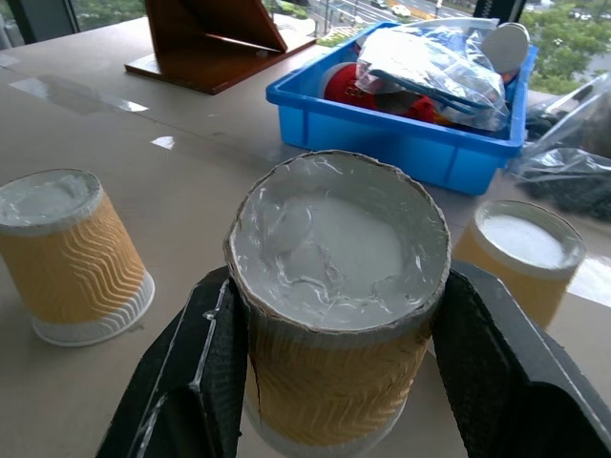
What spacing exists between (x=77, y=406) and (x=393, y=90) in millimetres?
355

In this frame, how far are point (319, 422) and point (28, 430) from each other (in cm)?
18.0

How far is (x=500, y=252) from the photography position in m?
0.182

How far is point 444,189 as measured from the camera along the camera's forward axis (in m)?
0.358

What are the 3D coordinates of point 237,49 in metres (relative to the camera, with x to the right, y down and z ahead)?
(-0.105, -0.301, 0.624)

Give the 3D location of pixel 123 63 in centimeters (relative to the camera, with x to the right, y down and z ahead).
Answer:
(-27.3, -25.7, 57.6)

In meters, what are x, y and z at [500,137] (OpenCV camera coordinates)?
(0.185, -0.085, 0.345)

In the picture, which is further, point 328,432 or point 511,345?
point 328,432

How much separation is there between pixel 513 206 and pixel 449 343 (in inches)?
5.83

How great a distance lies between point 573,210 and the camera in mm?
337

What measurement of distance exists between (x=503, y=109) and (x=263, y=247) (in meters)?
0.369

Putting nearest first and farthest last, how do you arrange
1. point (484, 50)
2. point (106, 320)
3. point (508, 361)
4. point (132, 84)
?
1. point (508, 361)
2. point (106, 320)
3. point (484, 50)
4. point (132, 84)

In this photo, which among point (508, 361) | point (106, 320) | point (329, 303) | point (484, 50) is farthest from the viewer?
point (484, 50)

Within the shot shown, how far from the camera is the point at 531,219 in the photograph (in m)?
0.198

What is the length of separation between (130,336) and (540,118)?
0.465 metres

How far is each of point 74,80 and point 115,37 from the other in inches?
7.84

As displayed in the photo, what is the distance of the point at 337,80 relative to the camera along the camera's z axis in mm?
421

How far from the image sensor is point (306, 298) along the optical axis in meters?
0.084

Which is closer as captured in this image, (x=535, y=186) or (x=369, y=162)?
(x=369, y=162)

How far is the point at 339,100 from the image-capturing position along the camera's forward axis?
408 millimetres

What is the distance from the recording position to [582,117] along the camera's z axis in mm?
369

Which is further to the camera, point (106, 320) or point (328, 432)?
point (106, 320)

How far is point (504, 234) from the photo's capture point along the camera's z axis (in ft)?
0.619
